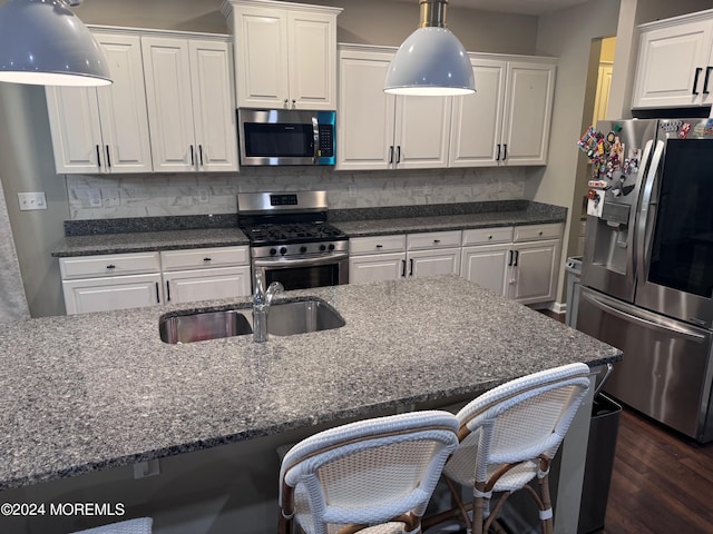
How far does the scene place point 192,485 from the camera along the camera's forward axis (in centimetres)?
163

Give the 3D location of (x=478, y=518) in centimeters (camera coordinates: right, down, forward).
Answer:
(36, 74, 145)

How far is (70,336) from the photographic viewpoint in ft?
5.68

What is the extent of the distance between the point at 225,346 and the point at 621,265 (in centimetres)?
244

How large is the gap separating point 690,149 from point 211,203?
10.3 ft

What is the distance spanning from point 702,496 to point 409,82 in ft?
7.50

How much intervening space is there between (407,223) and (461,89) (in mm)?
2350

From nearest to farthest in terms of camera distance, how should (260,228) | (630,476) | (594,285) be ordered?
(630,476) < (594,285) < (260,228)

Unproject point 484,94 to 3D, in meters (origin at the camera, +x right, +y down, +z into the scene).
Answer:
(1.07, -1.46, 4.13)

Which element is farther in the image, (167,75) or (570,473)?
(167,75)

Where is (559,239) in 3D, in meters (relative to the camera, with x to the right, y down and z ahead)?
(1.84, -0.25, 4.46)

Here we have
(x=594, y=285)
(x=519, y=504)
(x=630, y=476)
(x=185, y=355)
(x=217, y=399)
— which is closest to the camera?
(x=217, y=399)

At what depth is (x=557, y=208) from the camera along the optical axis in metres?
4.45

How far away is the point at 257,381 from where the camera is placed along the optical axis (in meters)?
1.43

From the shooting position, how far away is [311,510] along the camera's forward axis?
1.11 meters

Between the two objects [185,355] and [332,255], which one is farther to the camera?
[332,255]

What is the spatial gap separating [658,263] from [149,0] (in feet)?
12.0

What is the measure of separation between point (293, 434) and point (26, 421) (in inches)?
33.8

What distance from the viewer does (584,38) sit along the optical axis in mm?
4016

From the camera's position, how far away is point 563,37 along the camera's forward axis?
13.9 ft

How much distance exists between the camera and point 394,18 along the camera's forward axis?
4012 mm

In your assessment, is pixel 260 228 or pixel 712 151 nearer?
pixel 712 151

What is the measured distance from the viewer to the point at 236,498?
169 cm
